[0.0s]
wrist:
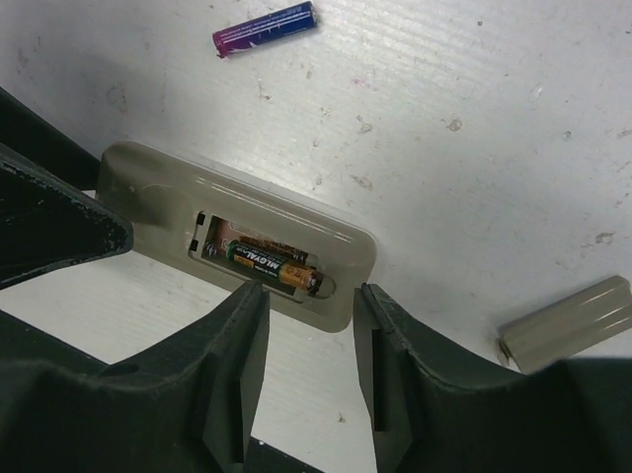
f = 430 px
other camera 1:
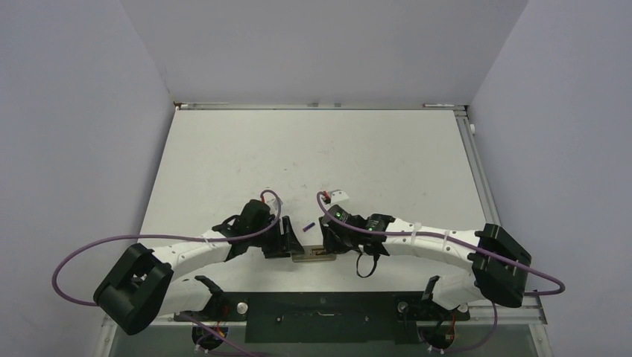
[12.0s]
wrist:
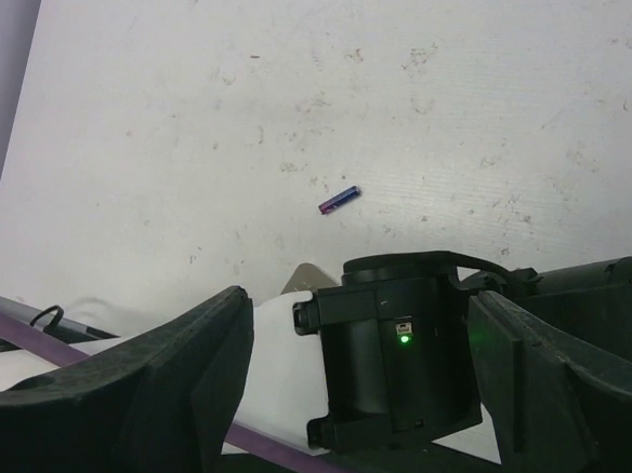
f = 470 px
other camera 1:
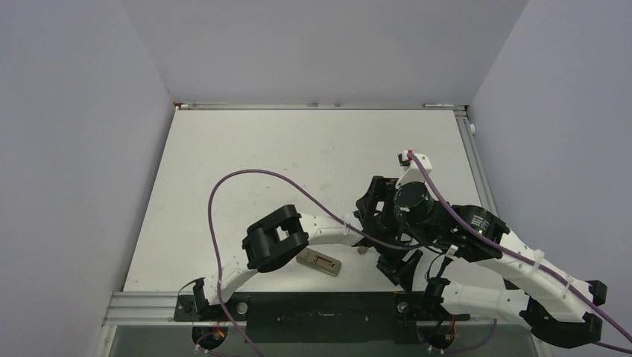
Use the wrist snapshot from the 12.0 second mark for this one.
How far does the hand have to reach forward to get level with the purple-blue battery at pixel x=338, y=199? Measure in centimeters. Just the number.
24.4
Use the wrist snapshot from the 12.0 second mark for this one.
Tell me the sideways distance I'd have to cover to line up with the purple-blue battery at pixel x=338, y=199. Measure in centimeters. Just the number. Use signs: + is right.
-2.7
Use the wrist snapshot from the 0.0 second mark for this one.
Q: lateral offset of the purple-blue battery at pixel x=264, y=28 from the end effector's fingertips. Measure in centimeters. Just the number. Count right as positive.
-1.9
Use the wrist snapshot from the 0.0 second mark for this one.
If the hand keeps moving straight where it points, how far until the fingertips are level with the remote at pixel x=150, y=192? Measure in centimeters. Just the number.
5.5
